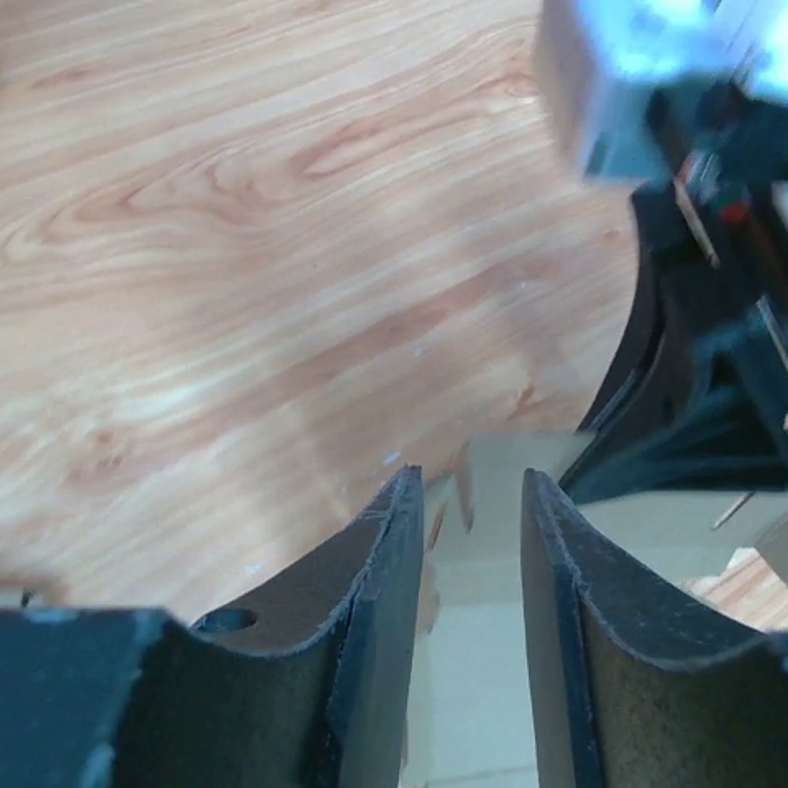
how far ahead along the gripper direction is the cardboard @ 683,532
5.6 cm
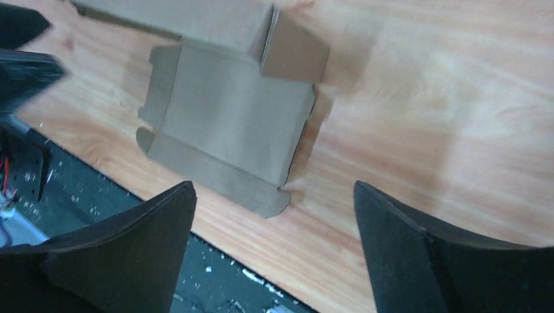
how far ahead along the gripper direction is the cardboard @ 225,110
9.2 cm
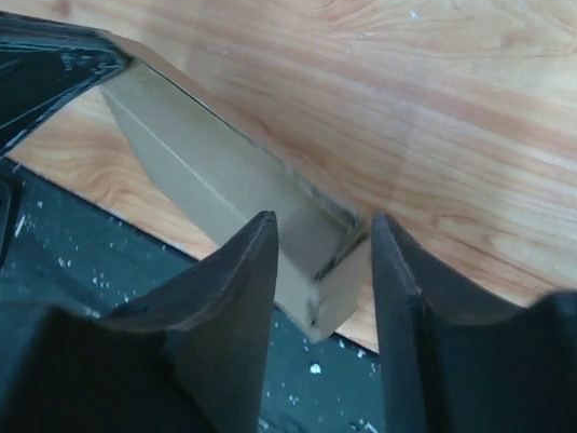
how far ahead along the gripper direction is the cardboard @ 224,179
2.5 cm
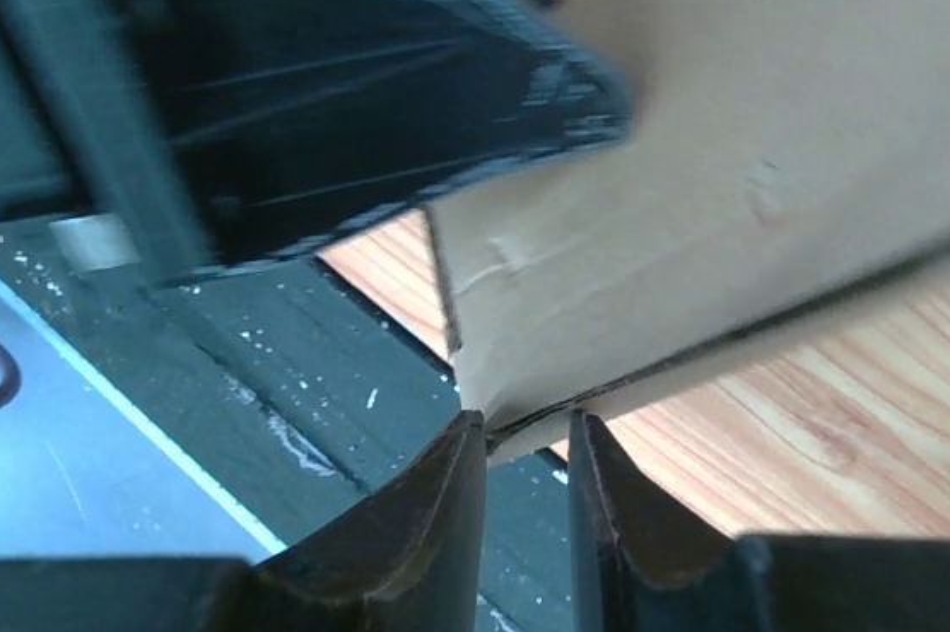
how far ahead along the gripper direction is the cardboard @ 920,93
4.4 cm
